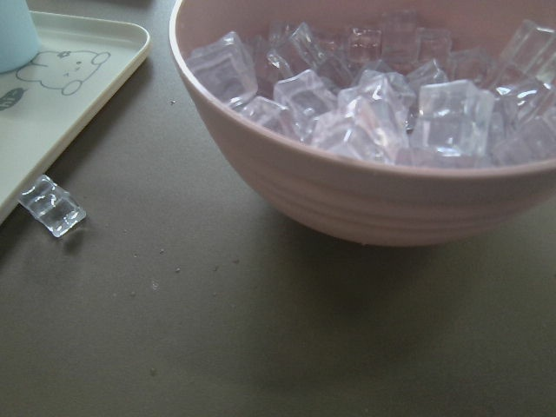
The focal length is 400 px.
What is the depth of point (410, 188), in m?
0.117
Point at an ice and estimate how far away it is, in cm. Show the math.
Location: (50, 204)
Edges: (32, 187), (73, 225)
Apparent size = √((73 − 32)² + (225 − 187)²) = 56 px
Actual size ≈ 3.0 cm
Distance from the camera = focal length × actual size / apparent size = 400 × 3.0 / 56 = 21.4 cm
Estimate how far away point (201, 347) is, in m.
0.181
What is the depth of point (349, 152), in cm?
15.0
